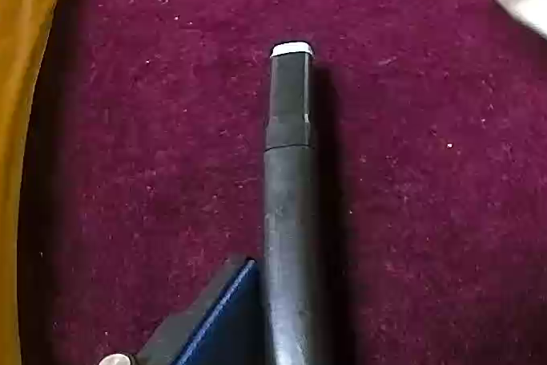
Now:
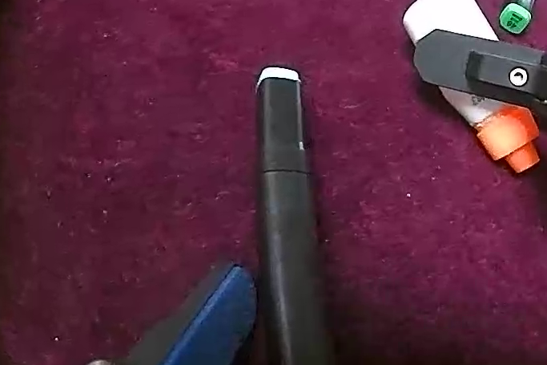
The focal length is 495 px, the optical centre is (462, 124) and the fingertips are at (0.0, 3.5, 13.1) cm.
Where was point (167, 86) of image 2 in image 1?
[200, 91]
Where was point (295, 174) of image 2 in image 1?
[294, 145]
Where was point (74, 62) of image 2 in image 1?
[122, 95]
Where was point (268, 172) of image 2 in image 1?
[267, 153]
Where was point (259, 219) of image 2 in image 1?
[261, 203]
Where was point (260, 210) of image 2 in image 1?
[262, 193]
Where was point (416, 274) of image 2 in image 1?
[458, 237]
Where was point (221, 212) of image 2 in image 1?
[243, 200]
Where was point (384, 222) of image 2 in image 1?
[419, 182]
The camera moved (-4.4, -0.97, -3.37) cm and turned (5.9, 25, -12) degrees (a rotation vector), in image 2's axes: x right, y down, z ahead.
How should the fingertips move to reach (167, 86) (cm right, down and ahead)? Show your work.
In image 1: (200, 91)
Lens distortion: large, but it mostly cancels out here
Without the rotation = (200, 91) rotated by (-5.9, -25, 12) degrees = (-169, 32)
Shift in x = -169 - 167 = -336 px
Pixels from centre = -169 - 462 = -631 px
Depth = (focal length · move right - pixels from centre · move ahead) / shift = (495 · (-4.4) - (-631) · (-3.37)) / (-336) = (-2178 - 2126.47) / (-336) = -4304.47 / (-336) = 12.8 cm
Right of the camera ≈ -8.8 cm
Down from the camera ≈ -1.1 cm
Offset = (right, down, depth) - fingertips = (-8.8, -1.1, 12.8) - (0.0, 3.5, 13.1) = (-8.8, -4.6, -0.3) cm
Is that point where the fingertips would close? no
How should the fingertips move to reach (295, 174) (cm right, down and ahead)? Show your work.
In image 1: (294, 145)
Lens distortion: small
Without the rotation = (294, 145) rotated by (-5.9, -25, 12) degrees = (-20, 137)
Shift in x = -20 - 295 = -315 px
Pixels from centre = -20 - 462 = -482 px
Depth = (focal length · move right - pixels from centre · move ahead) / shift = (495 · (-4.4) - (-482) · (-3.37)) / (-315) = (-2178 - 1624.34) / (-315) = -3802.34 / (-315) = 12.1 cm
Right of the camera ≈ -4.3 cm
Down from the camera ≈ 1.3 cm
Offset = (right, down, depth) - fingertips = (-4.3, 1.3, 12.1) - (0.0, 3.5, 13.1) = (-4.3, -2.2, -1.0) cm
Is that point where the fingertips would close? no
